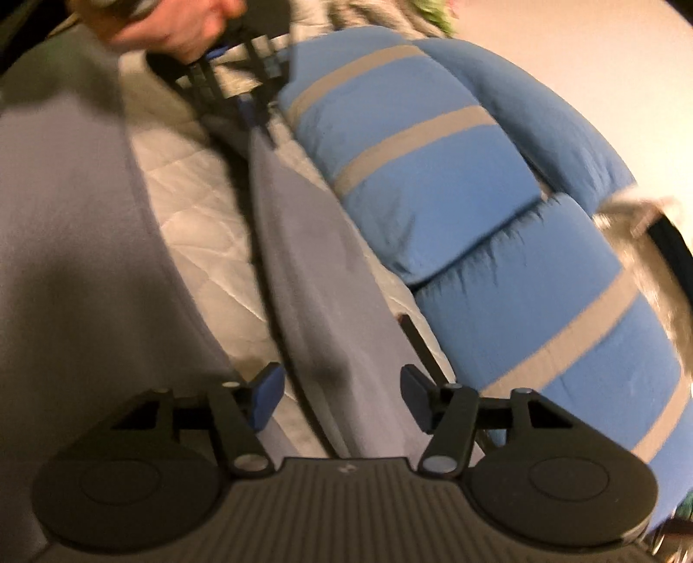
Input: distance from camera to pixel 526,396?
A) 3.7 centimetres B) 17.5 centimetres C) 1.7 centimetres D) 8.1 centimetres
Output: D
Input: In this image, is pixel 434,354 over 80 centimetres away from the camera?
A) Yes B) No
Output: B
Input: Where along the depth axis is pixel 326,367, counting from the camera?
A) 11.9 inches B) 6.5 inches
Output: B
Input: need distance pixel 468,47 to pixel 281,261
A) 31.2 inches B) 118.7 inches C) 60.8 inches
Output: A
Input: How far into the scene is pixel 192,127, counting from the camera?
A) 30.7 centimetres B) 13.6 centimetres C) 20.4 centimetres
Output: A
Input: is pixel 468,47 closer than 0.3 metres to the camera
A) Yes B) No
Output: B
